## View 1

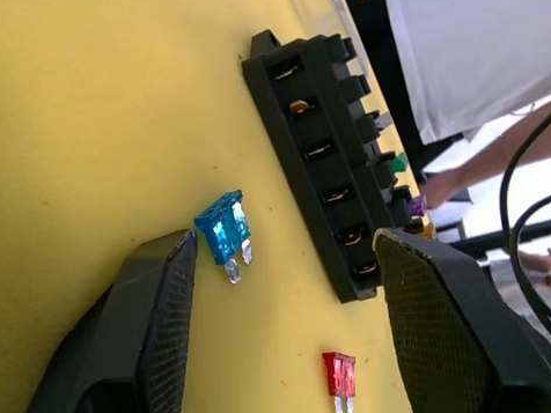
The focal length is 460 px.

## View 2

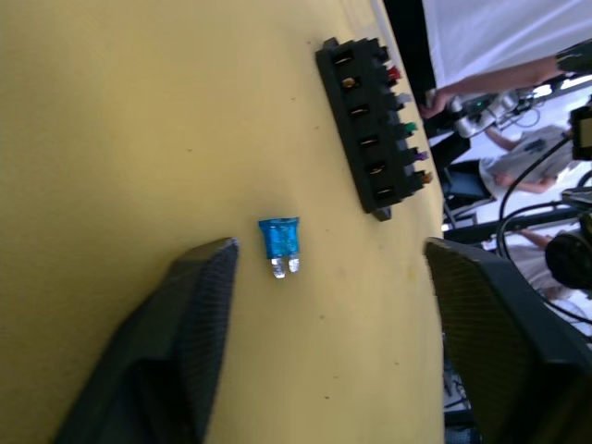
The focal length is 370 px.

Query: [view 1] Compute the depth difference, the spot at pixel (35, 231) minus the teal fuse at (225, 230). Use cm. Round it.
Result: -4
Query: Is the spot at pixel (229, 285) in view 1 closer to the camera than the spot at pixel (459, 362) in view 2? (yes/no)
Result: No
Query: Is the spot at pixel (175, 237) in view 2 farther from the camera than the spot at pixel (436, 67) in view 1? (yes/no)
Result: No
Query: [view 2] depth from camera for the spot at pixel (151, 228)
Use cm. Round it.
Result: 8
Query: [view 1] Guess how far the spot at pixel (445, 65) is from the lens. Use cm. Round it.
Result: 79
